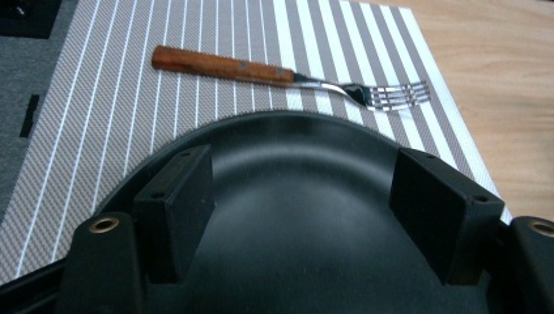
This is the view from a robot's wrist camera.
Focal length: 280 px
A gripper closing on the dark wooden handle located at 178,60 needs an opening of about 1.5 centimetres.
